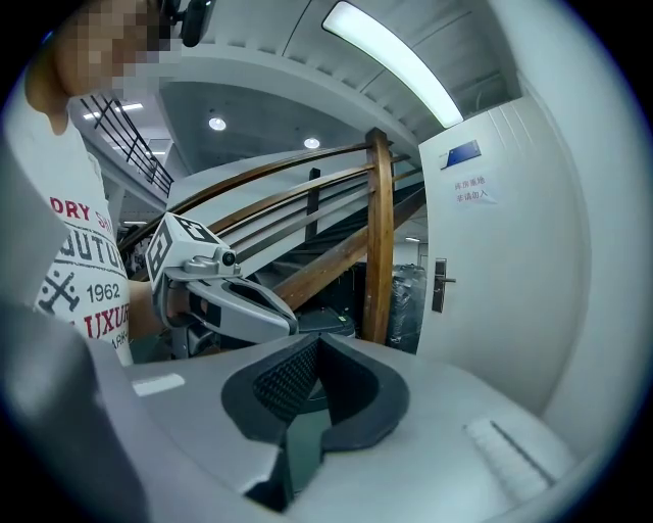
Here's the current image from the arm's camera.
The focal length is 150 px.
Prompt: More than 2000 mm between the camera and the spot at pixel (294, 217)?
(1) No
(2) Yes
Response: 2

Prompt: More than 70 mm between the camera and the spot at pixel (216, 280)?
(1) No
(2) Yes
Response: 2

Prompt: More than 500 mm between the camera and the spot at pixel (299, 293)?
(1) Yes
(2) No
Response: 1

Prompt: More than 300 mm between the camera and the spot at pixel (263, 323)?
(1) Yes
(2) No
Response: 2

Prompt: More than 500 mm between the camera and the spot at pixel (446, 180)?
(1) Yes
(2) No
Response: 1

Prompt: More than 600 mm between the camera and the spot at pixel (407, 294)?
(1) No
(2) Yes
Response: 2

